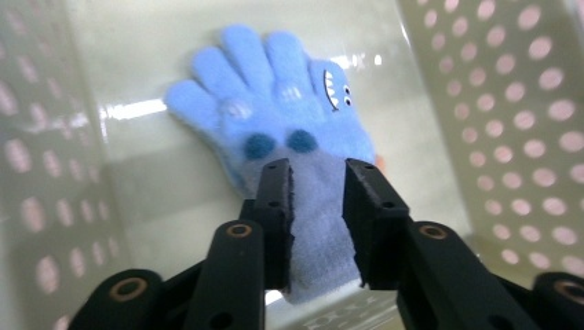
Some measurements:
Distance of pixel column 165, row 209 from camera < 0.061 metres? Answer in JSON.

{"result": false}

Let me know the depth of pixel column 441, row 118. Measure in m. Answer in JSON.

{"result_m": 0.193}

How far is pixel column 442, row 70 from where the picture was taken? Measure in m. Answer in JSON.

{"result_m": 0.184}

I need the depth offset of pixel column 442, row 114 relative to pixel column 200, row 121, please. Measure in m. Answer in JSON.

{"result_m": 0.052}

Distance of pixel column 124, row 63 from the lens? Measure in m. Answer in JSON.

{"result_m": 0.149}

depth of pixel column 193, row 241
Measure in m. Answer in JSON.

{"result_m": 0.150}

